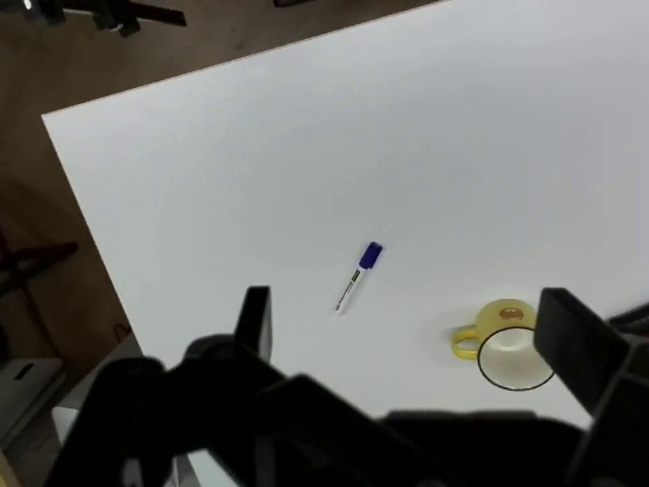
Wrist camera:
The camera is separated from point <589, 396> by 13.3 cm.
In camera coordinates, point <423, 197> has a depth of 65.9 cm.
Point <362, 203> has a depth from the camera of 67.8 cm.
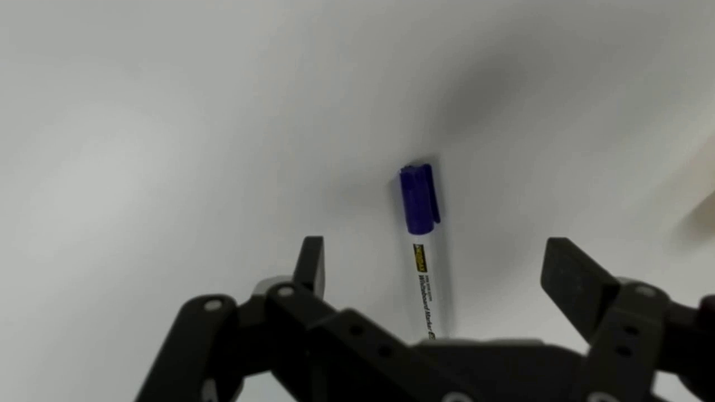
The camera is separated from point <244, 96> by 21.6 cm.
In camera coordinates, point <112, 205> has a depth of 24.1 cm.
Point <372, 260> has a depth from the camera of 25.7 cm.
